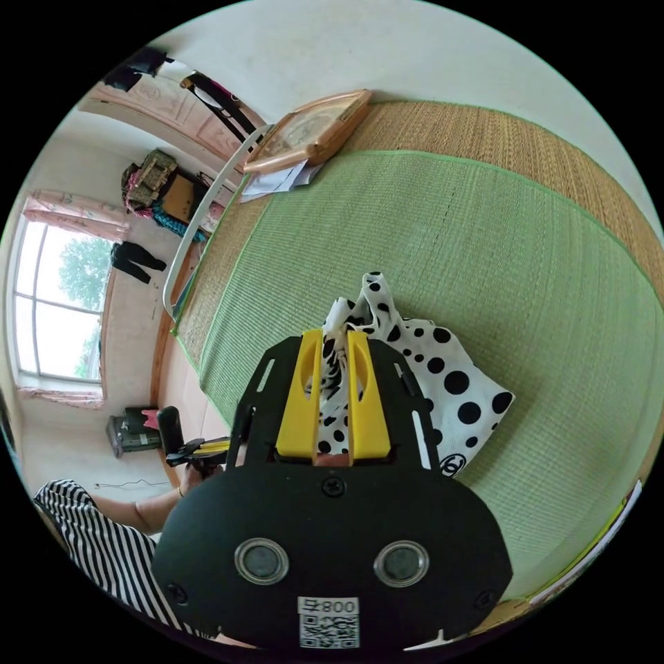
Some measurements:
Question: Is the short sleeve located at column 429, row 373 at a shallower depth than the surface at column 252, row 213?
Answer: yep

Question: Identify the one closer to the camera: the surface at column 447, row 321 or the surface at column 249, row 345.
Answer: Going with the surface at column 447, row 321.

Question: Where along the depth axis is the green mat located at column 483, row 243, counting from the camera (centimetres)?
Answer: It's 21.9 centimeters away.

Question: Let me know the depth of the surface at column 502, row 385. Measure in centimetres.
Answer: Close to 19.5 centimeters.

